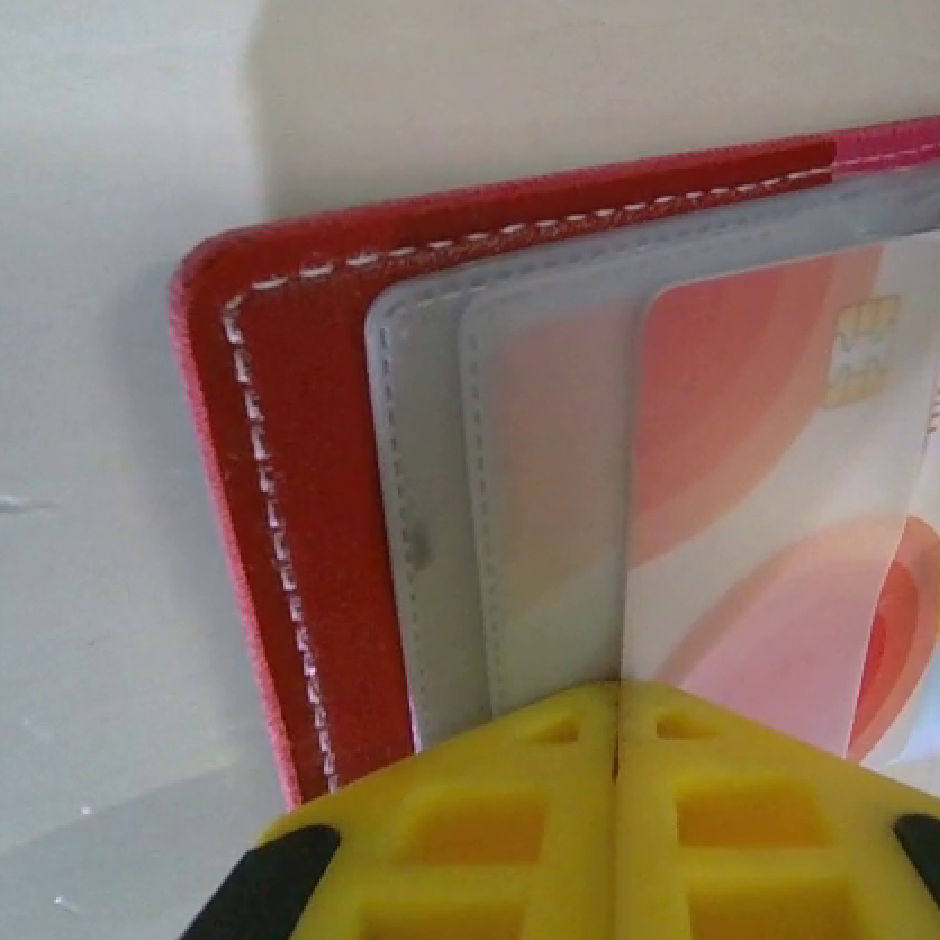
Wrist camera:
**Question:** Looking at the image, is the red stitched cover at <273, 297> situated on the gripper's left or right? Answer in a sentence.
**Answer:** To line up with the red stitched cover at <273, 297>, the gripper must shift left.

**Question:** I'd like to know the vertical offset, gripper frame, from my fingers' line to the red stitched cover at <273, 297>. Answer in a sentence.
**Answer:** In the eye-in-hand camera, the up/down gap between the gripper's aim and the red stitched cover at <273, 297> is 2.0 inches up.

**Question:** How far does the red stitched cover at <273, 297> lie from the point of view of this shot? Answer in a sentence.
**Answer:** The estimated depth of the red stitched cover at <273, 297> from the camera is 2.4 inches.

